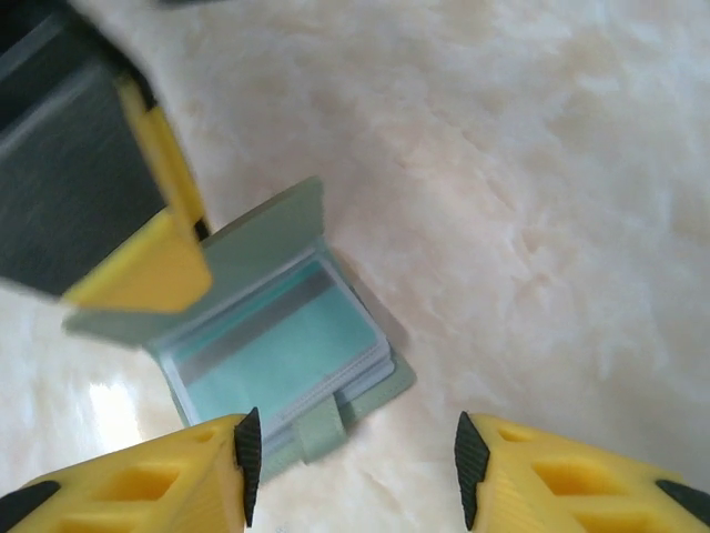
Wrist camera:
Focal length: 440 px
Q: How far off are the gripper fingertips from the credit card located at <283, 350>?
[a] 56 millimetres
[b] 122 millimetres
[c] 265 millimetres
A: [b]
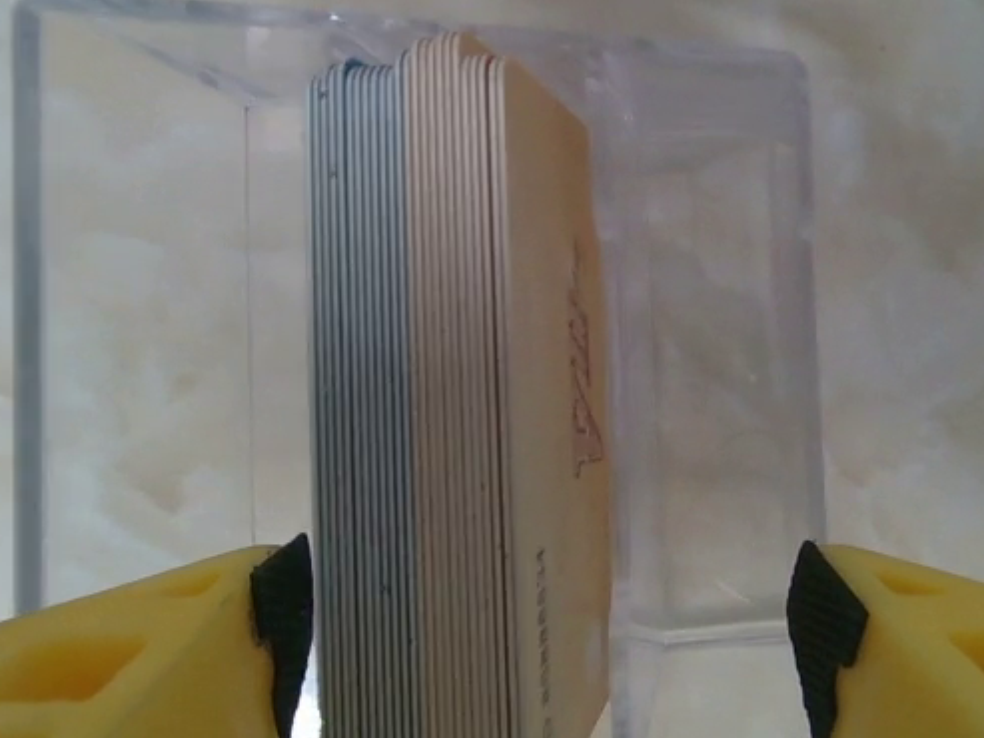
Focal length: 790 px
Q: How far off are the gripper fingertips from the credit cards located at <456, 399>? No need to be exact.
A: 28 millimetres
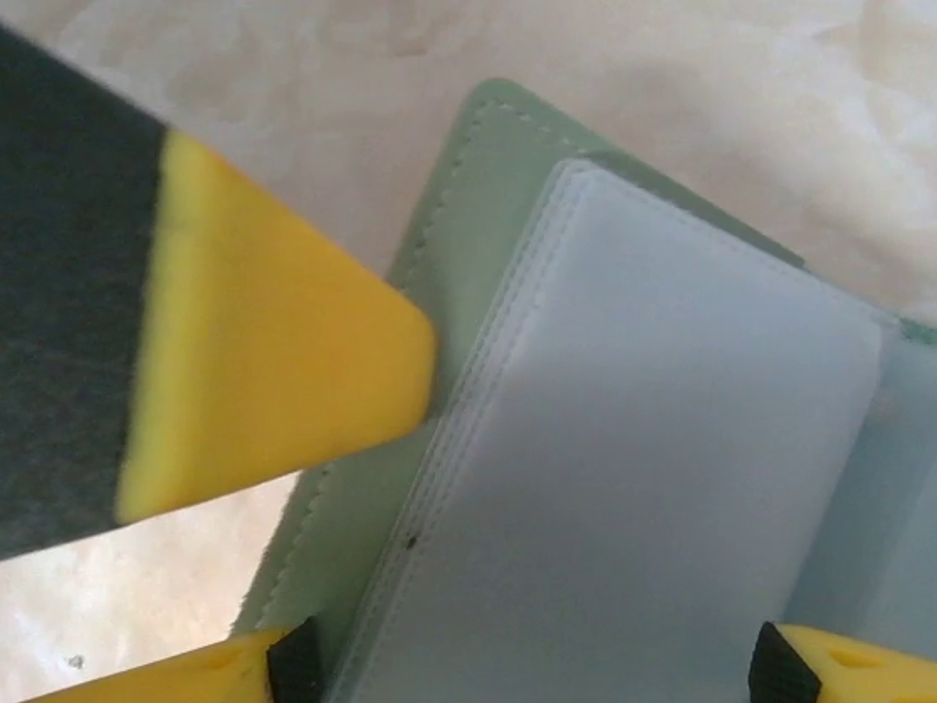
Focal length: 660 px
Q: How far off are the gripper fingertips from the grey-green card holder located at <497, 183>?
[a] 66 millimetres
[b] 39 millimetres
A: [a]
